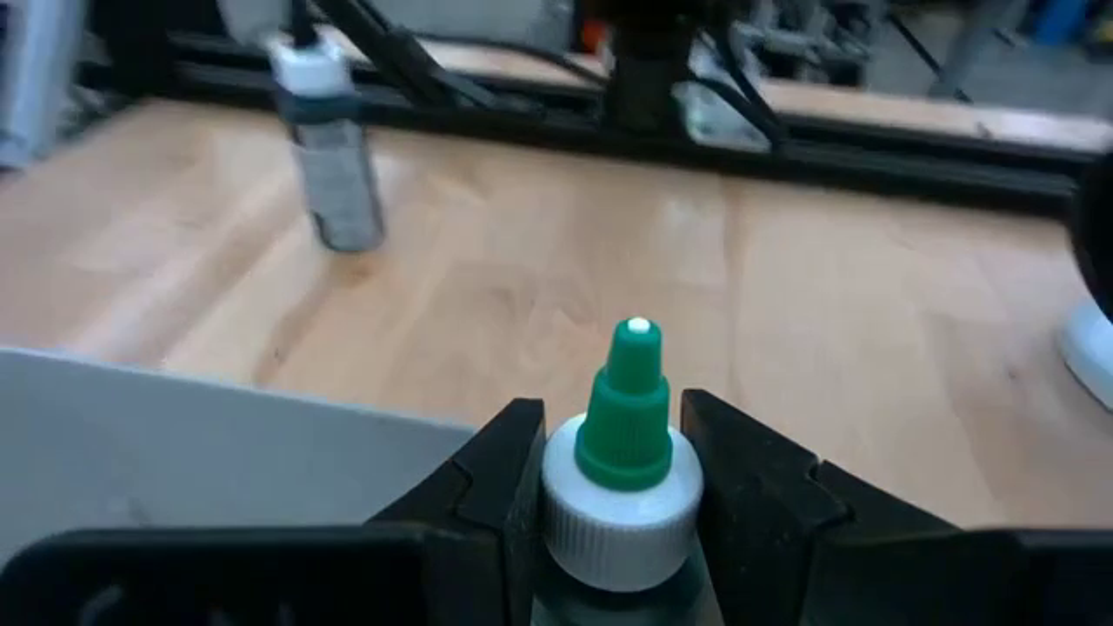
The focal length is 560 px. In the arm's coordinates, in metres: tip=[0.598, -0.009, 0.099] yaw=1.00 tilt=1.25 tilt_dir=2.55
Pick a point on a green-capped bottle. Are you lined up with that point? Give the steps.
Green-capped bottle: at (625, 456)
Where the gripper would land if it went straight down: (580, 618)
Gap right in the picture ≈ -0.001 m
Gap up in the picture ≈ -0.022 m (measured parallel to the ground, though from here the point appears above the landing spot)
Picture right, in the arm's axes = (cos(yaw), sin(yaw)) = (cos(1.00), sin(1.00)) = (0.540, 0.841)
Picture up, in the arm's axes = (-sin(yaw), cos(yaw)) = (-0.841, 0.540)
Move = gap right · picture right + gap up · picture up = -0.001 · (0.540, 0.841) + (-0.022) · (-0.841, 0.540) = (0.018, -0.013) m
New position = tip + move = (0.598, -0.009) + (0.018, -0.013) = (0.616, -0.022) m
Length of the move = √(0.018² + (-0.013)²) = 0.022 m
Lined up (within 0.02 m)? 0.022 ≥ 0.02, so no
